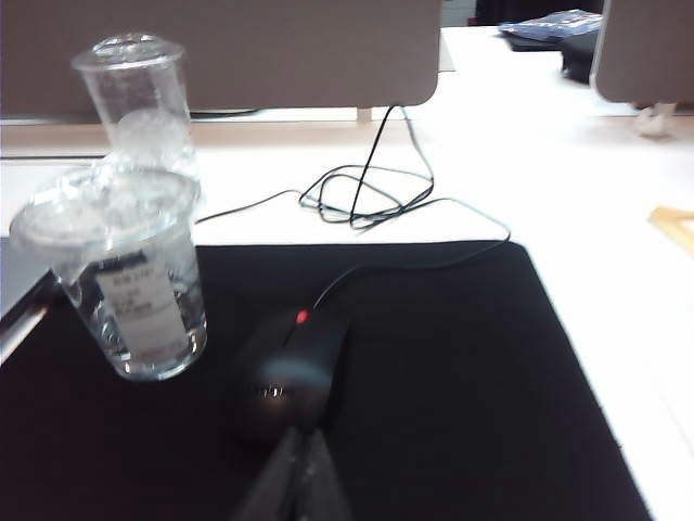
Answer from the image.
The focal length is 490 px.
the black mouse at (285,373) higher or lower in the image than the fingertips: Higher
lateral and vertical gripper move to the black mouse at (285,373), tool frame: Left by 3.0 centimetres, then down by 10.7 centimetres
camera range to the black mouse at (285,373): 26.2 centimetres
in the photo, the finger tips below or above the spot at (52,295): Below
